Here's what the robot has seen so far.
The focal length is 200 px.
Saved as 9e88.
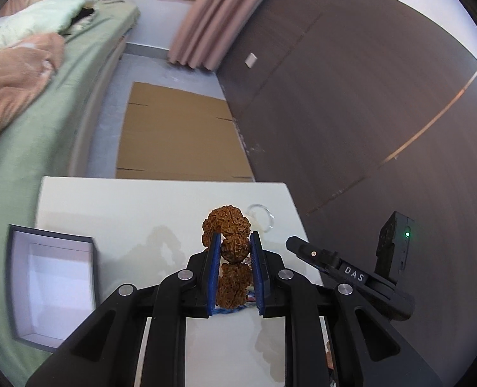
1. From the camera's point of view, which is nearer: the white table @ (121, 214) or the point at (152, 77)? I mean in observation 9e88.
the white table @ (121, 214)
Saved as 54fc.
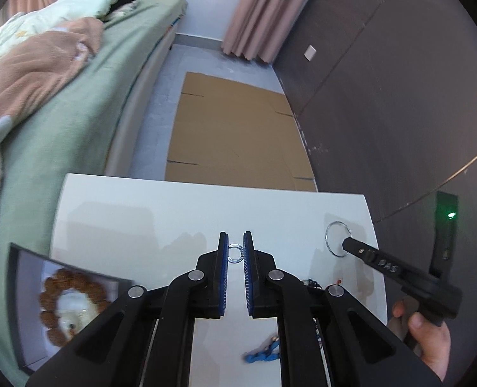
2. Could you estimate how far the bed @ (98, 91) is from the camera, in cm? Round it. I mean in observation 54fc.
around 24 cm
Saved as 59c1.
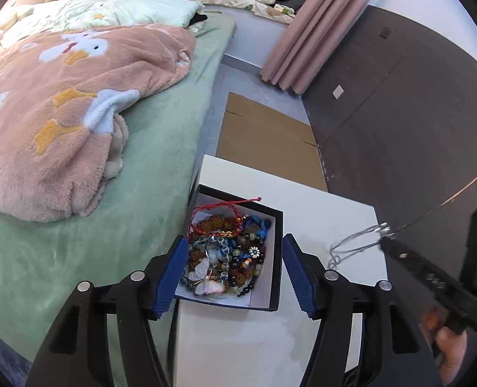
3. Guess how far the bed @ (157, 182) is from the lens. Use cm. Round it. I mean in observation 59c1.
around 25 cm
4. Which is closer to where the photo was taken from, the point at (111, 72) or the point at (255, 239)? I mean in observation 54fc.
the point at (255, 239)
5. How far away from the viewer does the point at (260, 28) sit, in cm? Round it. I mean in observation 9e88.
around 99 cm
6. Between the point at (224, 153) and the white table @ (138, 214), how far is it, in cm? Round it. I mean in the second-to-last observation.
around 68 cm
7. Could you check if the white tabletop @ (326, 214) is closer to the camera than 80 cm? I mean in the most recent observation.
yes
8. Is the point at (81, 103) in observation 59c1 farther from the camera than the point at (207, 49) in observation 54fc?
no
